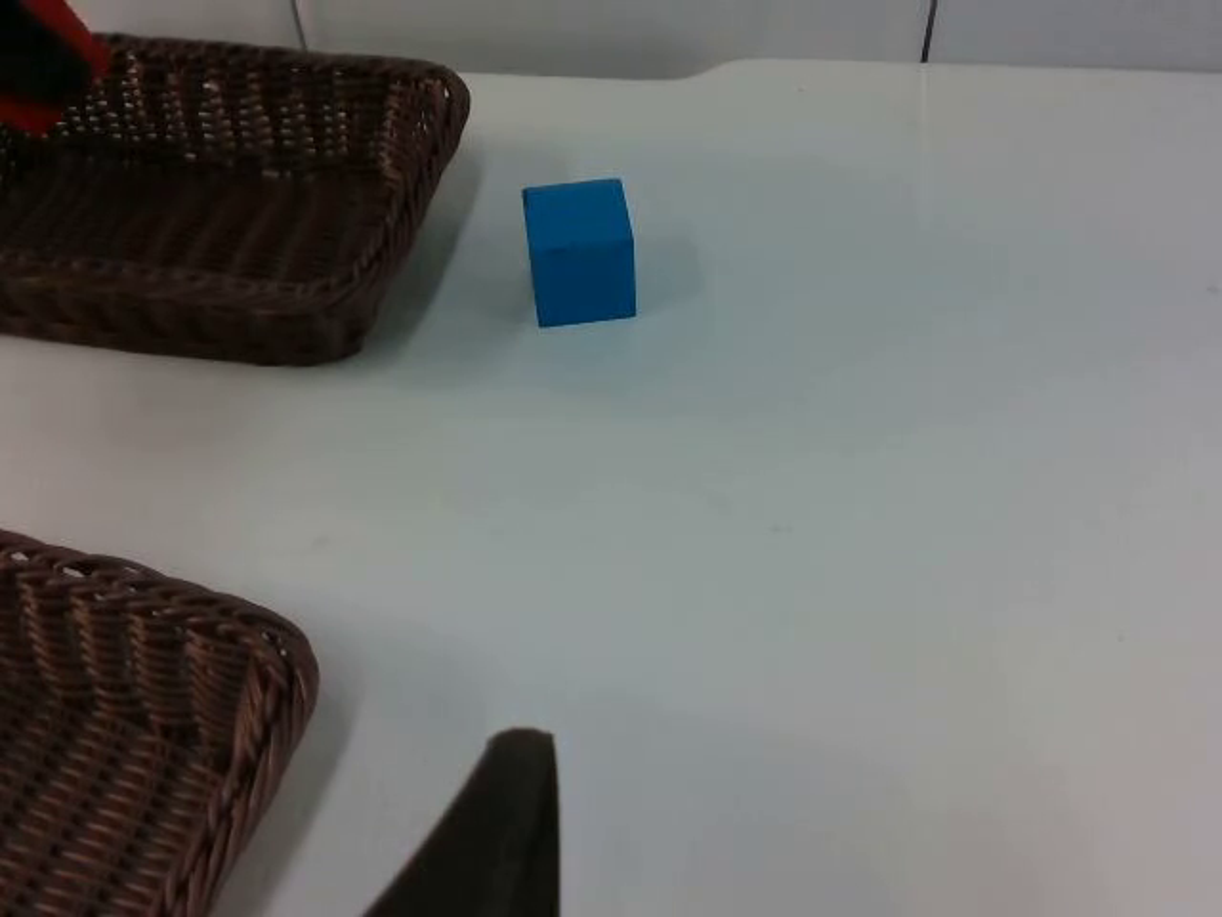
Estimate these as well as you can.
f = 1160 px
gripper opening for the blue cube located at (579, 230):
4.8 cm.
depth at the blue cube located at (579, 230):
55.2 cm.
